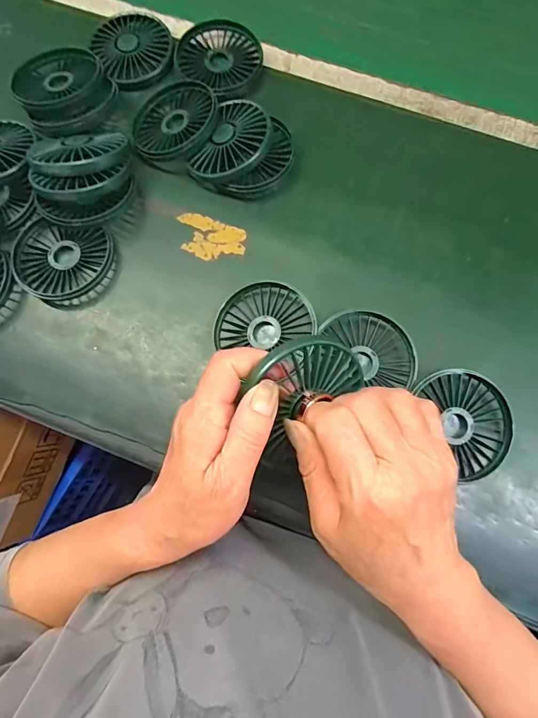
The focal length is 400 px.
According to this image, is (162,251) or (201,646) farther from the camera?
(162,251)

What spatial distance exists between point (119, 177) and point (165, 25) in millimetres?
197

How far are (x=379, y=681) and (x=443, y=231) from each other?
13.49 inches

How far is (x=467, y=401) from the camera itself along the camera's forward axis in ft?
1.05

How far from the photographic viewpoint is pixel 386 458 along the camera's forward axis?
0.19 metres

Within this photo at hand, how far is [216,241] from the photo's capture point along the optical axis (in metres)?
0.37

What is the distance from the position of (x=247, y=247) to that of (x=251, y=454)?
0.22 meters

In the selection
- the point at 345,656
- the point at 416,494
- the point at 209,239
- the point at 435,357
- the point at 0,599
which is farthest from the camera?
the point at 209,239

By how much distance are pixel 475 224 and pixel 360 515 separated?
11.98 inches

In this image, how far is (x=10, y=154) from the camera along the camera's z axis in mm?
375

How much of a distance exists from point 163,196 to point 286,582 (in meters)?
0.34

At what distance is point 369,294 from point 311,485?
19.5cm

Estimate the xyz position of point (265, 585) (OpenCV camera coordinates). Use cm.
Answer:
(-0.2, 14.2, 24.8)

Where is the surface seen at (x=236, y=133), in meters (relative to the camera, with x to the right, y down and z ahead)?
(-0.030, -0.205, 0.360)

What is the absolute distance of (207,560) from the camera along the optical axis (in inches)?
9.92

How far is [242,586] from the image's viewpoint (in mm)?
240

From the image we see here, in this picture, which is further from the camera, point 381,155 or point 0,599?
point 381,155

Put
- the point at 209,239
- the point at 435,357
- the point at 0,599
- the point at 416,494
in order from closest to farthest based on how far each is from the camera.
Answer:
1. the point at 416,494
2. the point at 0,599
3. the point at 435,357
4. the point at 209,239

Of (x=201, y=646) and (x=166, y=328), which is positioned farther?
(x=166, y=328)

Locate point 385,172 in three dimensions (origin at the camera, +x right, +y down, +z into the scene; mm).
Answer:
(111, -179, 380)

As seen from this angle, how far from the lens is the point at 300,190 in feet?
1.24

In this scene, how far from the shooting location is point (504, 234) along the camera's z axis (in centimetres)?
36.1

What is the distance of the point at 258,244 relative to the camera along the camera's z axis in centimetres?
36.4
